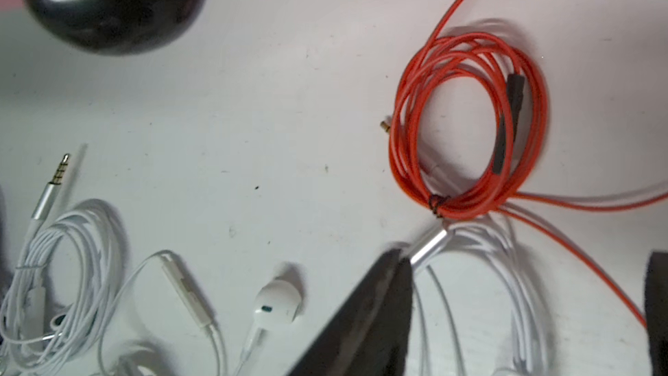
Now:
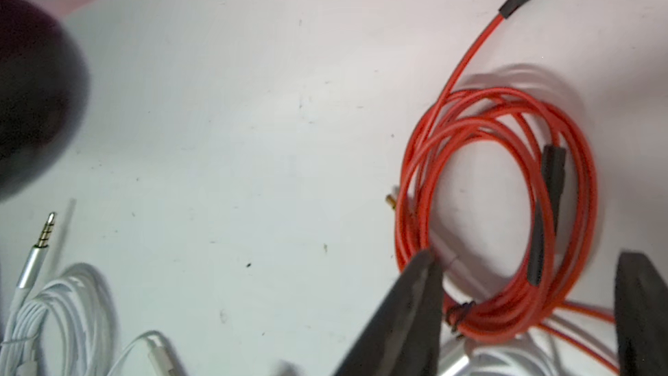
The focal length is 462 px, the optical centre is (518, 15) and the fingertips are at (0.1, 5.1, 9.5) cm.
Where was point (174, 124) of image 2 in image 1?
[188, 75]
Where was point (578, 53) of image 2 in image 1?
[536, 9]
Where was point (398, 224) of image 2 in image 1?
[391, 143]
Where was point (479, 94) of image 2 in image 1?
[458, 39]
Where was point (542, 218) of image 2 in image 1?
[505, 130]
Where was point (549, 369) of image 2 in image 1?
[506, 241]
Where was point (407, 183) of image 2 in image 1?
[398, 112]
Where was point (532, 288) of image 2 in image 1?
[494, 179]
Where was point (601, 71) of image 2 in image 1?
[552, 22]
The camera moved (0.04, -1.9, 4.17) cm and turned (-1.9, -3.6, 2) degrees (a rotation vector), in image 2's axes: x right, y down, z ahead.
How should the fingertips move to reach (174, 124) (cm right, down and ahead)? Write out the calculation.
Match in image 1: (188, 75)
Lens distortion: small
Without the rotation = (188, 75) rotated by (1.9, 3.6, -2) degrees = (233, 68)
Parallax in x = 233 - 174 = 59 px
Pixels from centre = 233 - 518 = -285 px
Depth = (focal length * move right - pixels from centre * move ahead) / parallax = (462 * 0.04 - (-285) * 4.17) / 59 = (18.48 - (-1188.45)) / 59 = 1206.93 / 59 = 20.5 cm
Right of the camera ≈ -15.3 cm
Down from the camera ≈ 4.5 cm
Offset = (right, down, depth) - fingertips = (-15.3, 4.5, 20.5) - (0.1, 5.1, 9.5) = (-15.4, -0.6, 11.0) cm
Would closing now pinch that exact spot? no
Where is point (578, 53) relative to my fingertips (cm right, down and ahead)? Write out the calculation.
Match in image 1: (536, 9)
Lens distortion: small
Without the rotation = (536, 9) rotated by (1.9, 3.6, -2) degrees = (565, -8)
Parallax in y = -8 - 53 = -61 px
Pixels from centre = -8 - 15 = -23 px
Depth = (focal length * move down - pixels from centre * move ahead) / parallax = (462 * (-1.9) - (-23) * 4.17) / (-61) = (-877.8 - (-95.91)) / (-61) = -781.89 / (-61) = 12.8 cm
Right of the camera = (x - centre x) * depth / focal length = (578 - 518) * 12.8 / 462 = 1.7 cm
Down from the camera = (y - centre y) * depth / focal length = (53 - 15) * 12.8 / 462 = 1.1 cm
Offset = (right, down, depth) - fingertips = (1.7, 1.1, 12.8) - (0.1, 5.1, 9.5) = (1.6, -4.0, 3.3) cm
Would closing now pinch that exact spot? no
